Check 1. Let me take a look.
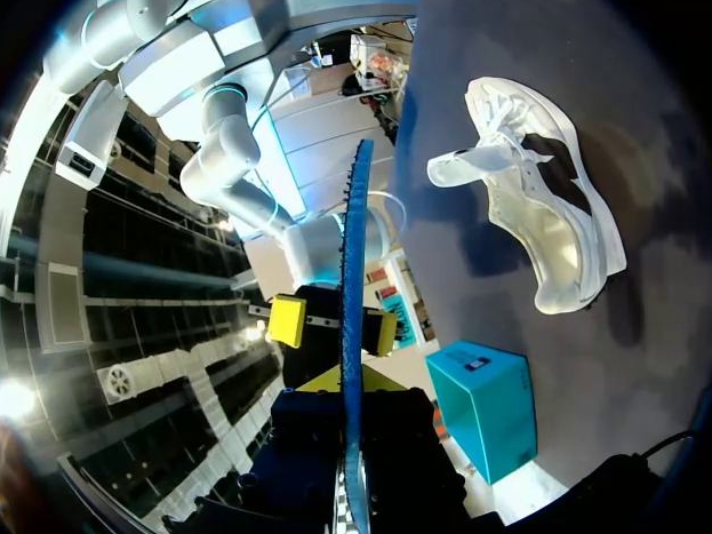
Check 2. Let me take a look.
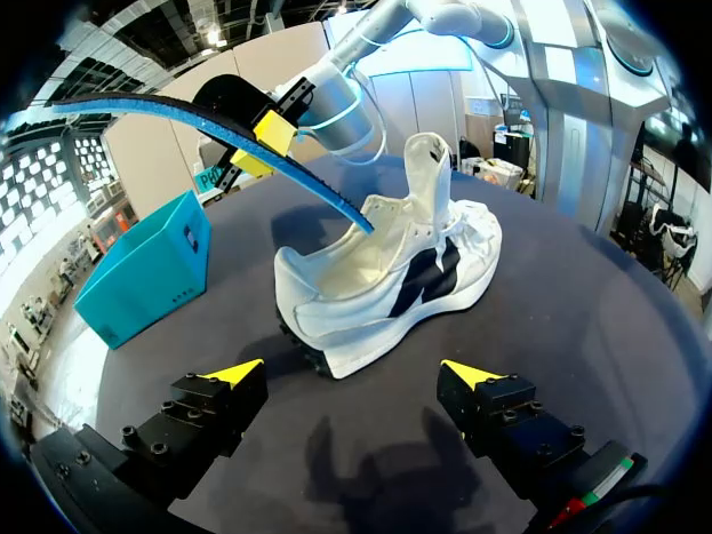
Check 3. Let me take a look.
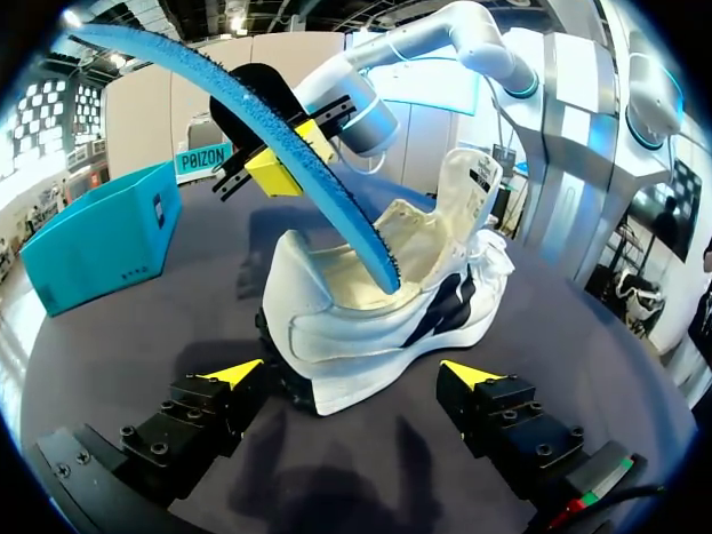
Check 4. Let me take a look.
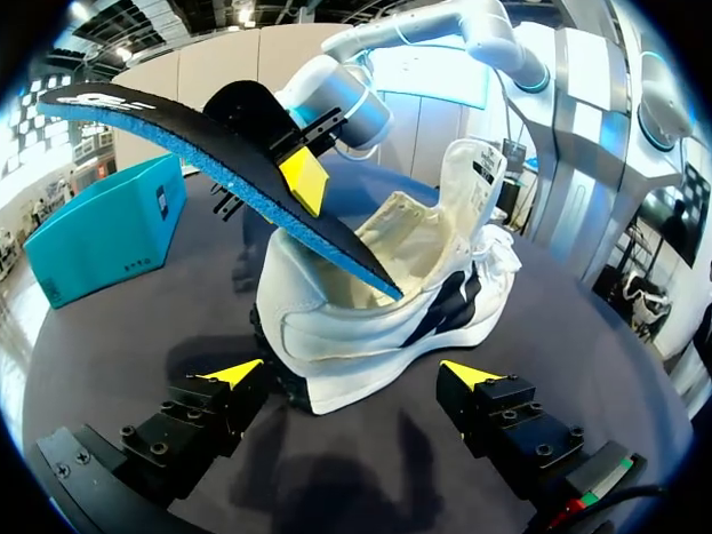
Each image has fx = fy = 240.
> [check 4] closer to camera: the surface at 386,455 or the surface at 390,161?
Of the surface at 386,455 and the surface at 390,161, the shallower in depth is the surface at 386,455.
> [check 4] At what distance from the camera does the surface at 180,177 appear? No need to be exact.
The z-distance from the camera to the surface at 180,177 is 46 cm.
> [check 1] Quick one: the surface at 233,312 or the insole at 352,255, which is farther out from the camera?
Between the insole at 352,255 and the surface at 233,312, the greater distance from the camera belongs to the surface at 233,312.
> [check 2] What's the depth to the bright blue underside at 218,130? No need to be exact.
The camera is separated from the bright blue underside at 218,130 by 7 cm.
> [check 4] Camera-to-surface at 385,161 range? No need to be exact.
The camera sees the surface at 385,161 at a depth of 236 cm.
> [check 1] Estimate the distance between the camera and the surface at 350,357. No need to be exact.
The surface at 350,357 sits 7 cm from the camera.
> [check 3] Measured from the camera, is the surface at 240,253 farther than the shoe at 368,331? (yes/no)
Yes
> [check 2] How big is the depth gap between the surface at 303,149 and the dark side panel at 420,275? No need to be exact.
Along the depth axis, the surface at 303,149 lies beyond the dark side panel at 420,275 by 179 cm.
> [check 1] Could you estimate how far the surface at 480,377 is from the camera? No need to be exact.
Judging by eye, the surface at 480,377 is 40 cm from the camera.
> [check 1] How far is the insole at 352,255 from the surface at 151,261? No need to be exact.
Taking depth into account, the insole at 352,255 and the surface at 151,261 are 587 cm apart.
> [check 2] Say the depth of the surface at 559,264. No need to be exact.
The surface at 559,264 is at a depth of 25 cm.
